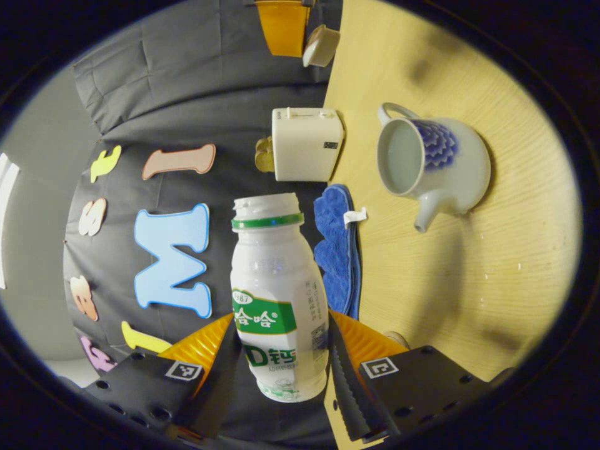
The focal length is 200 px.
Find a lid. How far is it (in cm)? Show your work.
Location: (265, 210)
Edges: (236, 214), (298, 207)
Apparent span = √((298 - 236)² + (214 - 207)²) = 62 px
Real span ≈ 3.2 cm
Depth = focal length · real span / apparent span = 200 · 3.2 / 62 = 10.3 cm
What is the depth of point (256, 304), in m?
0.090
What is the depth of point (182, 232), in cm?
60.5
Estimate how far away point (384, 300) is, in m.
0.265
